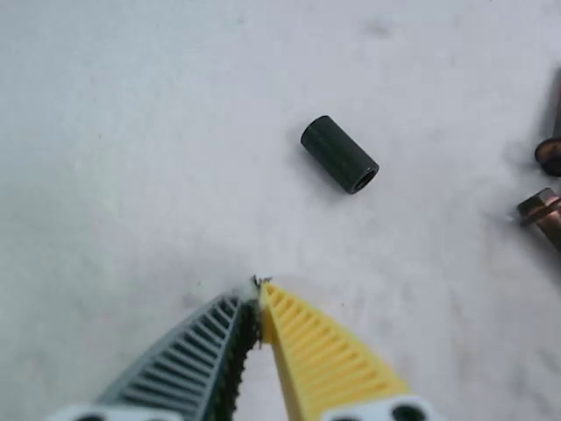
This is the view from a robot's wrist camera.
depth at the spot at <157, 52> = 224mm.
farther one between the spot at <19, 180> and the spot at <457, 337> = The spot at <19, 180>.
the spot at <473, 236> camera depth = 179mm.
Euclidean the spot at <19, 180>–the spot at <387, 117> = 184mm.
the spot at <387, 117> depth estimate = 206mm.
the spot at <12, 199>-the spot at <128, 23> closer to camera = The spot at <12, 199>.
